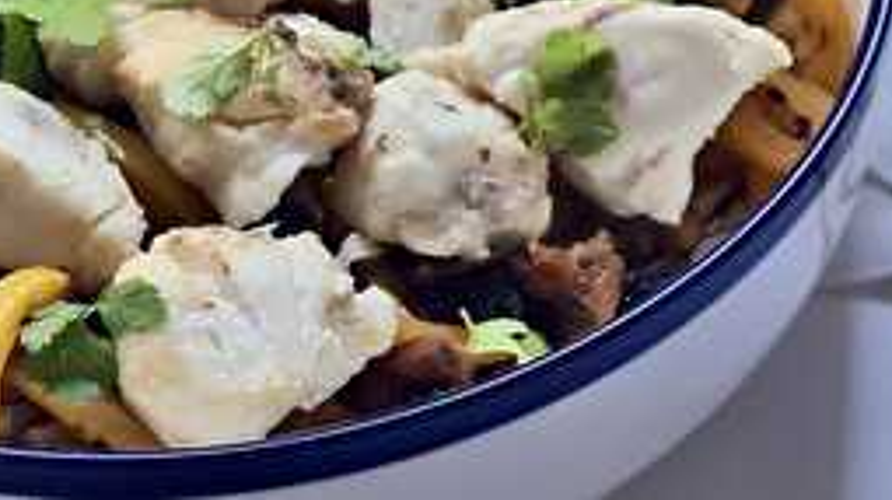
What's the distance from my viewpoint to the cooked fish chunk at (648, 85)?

~74.6 centimeters

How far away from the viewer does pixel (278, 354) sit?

~70.1 centimeters

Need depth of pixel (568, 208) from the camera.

~75.8 centimeters

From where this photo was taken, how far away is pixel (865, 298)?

~80.1 centimeters

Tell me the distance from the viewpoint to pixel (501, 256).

~73.6 centimeters

